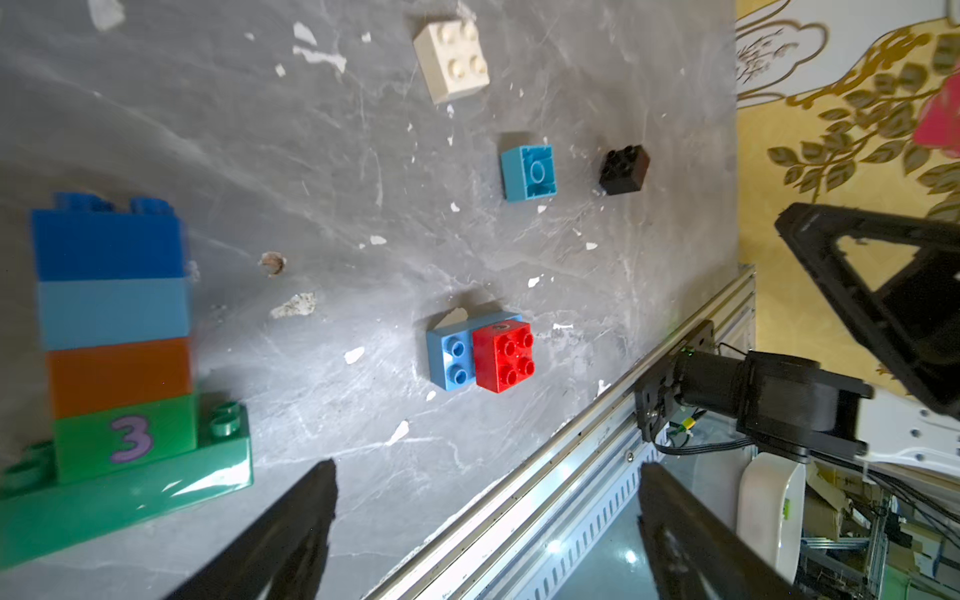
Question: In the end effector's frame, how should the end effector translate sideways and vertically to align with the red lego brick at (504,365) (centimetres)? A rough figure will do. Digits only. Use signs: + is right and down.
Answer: [1, 4]

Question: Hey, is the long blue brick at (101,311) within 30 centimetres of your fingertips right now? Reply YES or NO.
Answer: YES

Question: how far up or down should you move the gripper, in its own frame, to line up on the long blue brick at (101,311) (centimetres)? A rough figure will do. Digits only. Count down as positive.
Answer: -4

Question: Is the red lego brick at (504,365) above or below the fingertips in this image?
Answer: above

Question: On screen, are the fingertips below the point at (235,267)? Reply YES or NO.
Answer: YES

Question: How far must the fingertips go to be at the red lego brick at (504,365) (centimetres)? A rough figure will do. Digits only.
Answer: 10

